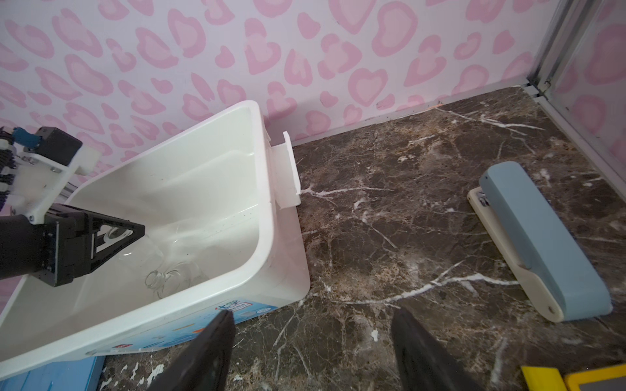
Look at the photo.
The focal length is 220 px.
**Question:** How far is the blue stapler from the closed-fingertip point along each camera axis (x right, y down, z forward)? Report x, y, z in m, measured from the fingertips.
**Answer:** (0.223, 0.021, 0.099)

